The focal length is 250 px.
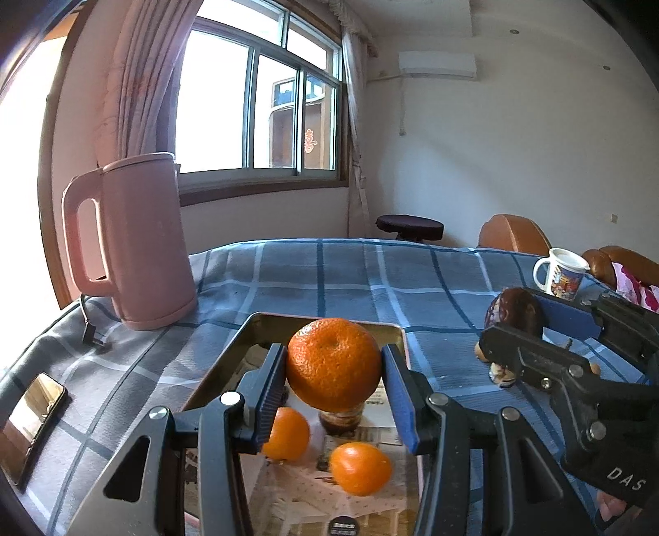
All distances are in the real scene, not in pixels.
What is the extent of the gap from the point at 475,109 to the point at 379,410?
2.768 m

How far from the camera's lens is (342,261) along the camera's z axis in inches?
16.67

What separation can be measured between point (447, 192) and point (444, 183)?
9.7 centimetres

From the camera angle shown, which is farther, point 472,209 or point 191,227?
point 472,209

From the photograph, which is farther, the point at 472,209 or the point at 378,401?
the point at 472,209

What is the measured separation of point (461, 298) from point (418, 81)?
8.833 ft

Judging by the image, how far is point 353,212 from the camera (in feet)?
8.187

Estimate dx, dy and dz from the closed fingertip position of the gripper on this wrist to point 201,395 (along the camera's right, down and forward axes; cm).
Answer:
(-9.3, 4.4, 2.1)

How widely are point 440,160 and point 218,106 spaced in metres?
2.060

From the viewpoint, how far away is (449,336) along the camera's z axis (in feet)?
0.934

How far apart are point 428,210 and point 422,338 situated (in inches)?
96.52

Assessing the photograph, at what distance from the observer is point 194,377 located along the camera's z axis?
212 millimetres

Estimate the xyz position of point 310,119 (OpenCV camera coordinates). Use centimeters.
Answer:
(-18.2, -140.7, 182.6)

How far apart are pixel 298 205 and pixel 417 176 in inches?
53.43

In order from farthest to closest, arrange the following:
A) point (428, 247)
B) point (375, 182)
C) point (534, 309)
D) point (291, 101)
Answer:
point (375, 182) > point (291, 101) > point (428, 247) > point (534, 309)

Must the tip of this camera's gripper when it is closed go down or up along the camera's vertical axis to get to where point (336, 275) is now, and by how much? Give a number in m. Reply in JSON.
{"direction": "up", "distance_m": 0.049}

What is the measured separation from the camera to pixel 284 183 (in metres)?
1.577

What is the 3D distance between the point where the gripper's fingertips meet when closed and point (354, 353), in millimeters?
26

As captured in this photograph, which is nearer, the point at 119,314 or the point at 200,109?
the point at 119,314

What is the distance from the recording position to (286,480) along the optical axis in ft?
0.427

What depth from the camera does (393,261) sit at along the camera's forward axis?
1.404ft

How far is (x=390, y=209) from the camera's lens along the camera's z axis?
2599 mm

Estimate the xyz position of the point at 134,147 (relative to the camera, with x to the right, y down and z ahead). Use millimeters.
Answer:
(-703, -488, 594)

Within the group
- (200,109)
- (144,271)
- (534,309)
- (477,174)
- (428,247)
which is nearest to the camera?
(534,309)

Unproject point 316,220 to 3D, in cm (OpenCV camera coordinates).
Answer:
(-12.9, -52.8, 204.5)

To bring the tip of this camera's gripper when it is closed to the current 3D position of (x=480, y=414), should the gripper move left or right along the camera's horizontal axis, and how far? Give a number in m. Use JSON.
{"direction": "right", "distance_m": 0.053}

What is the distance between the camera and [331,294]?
37.6 centimetres
